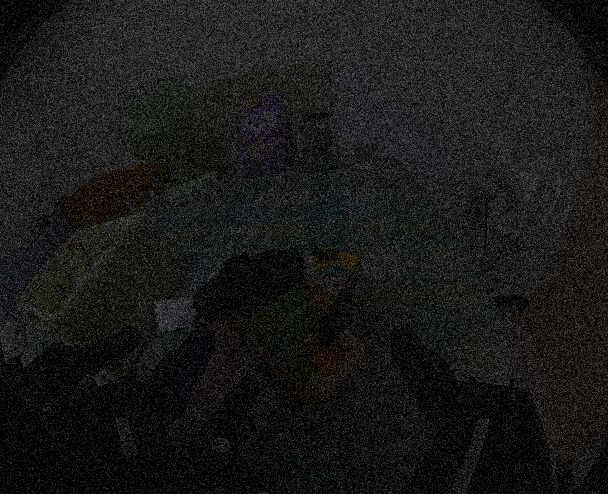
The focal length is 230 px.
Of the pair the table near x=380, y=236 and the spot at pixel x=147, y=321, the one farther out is the table near x=380, y=236.
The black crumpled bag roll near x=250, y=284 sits 7.2in from the camera.
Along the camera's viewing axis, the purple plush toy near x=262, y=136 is 20.2in out.
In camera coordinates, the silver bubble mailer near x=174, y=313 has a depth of 7.9in.
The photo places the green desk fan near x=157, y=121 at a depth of 15.4in.
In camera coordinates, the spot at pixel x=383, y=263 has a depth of 9.8in.
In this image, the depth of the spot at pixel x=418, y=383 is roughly 2.9in.
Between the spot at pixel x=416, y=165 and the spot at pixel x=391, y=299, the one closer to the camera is the spot at pixel x=391, y=299.
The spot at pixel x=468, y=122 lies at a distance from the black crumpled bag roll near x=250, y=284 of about 28.2in.
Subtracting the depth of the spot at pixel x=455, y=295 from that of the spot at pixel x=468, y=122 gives 11.2in.
